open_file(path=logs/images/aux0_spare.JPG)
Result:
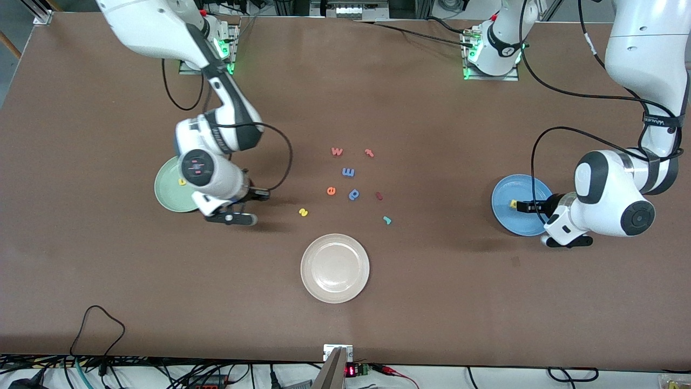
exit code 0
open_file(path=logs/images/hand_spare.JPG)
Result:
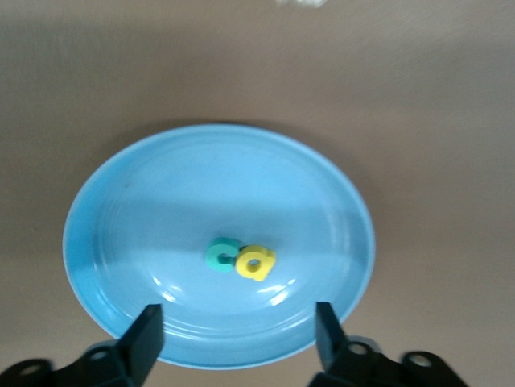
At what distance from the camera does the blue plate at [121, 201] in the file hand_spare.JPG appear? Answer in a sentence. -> Looking through the camera, the blue plate at [121, 201] in the file hand_spare.JPG is about 19.3 centimeters away.
